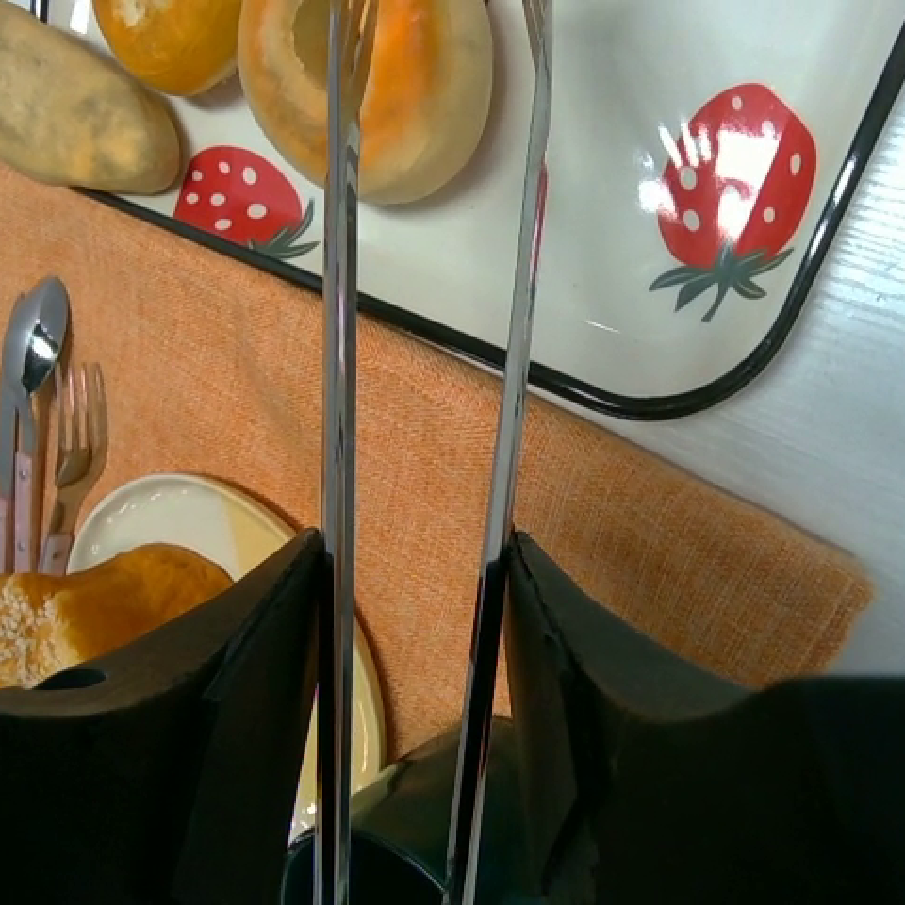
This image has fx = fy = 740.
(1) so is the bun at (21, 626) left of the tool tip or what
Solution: Yes.
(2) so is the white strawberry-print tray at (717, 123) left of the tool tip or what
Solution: No.
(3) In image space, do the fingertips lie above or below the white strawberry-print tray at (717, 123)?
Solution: In the picture, the fingertips are below the white strawberry-print tray at (717, 123).
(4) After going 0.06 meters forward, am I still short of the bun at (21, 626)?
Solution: No.
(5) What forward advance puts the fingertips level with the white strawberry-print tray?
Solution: Around 0.13 meters forward.
